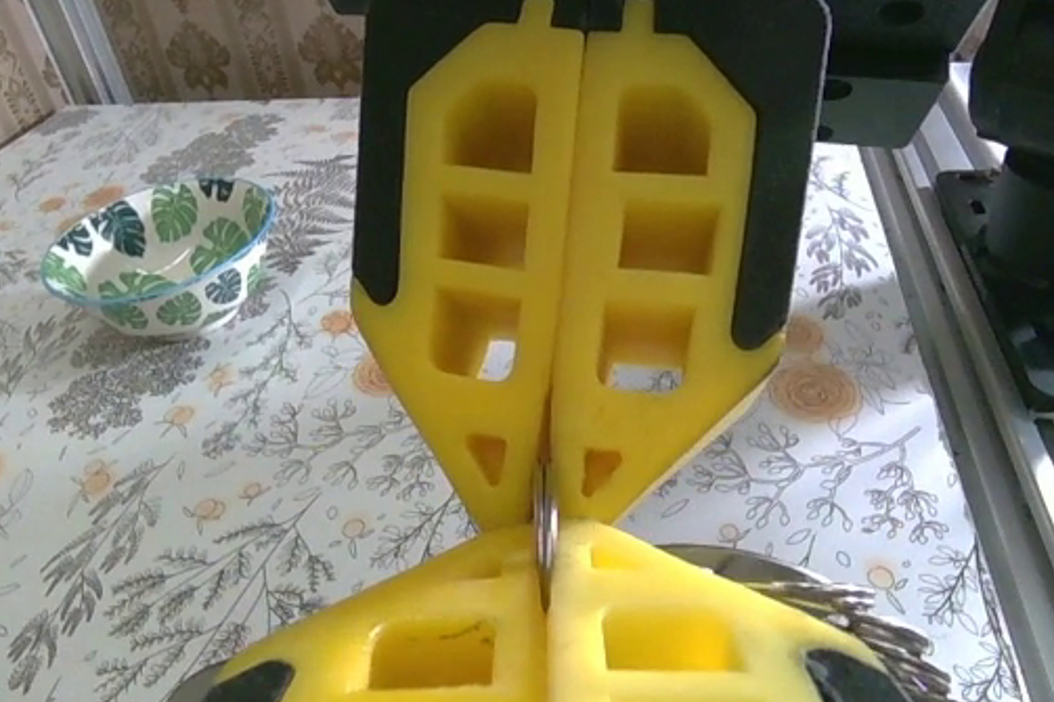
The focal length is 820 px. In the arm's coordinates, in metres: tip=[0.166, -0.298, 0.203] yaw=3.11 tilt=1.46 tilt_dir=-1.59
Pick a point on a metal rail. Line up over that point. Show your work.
Metal rail: pixel (1000, 395)
Spot straight below the gripper: (548, 564)
Gap right in the image ≈ 0.179 m
Gap up in the image ≈ 0.210 m
Image right, in the arm's axes = (cos(yaw), sin(yaw)) = (cos(3.11), sin(3.11)) = (-1.000, 0.032)
Image up, in the arm's axes = (-sin(yaw), cos(yaw)) = (-0.032, -1.000)
Move = gap right · image right + gap up · image up = 0.179 · (-1.000, 0.032) + 0.210 · (-0.032, -1.000) = (-0.186, -0.204) m
Target = tip + move = (0.166, -0.298) + (-0.186, -0.204) = (-0.020, -0.502) m
Length of the move = √((-0.186)² + (-0.204)²) = 0.276 m
Already lined up (within 0.02 m)? 0.276 ≥ 0.02, so no
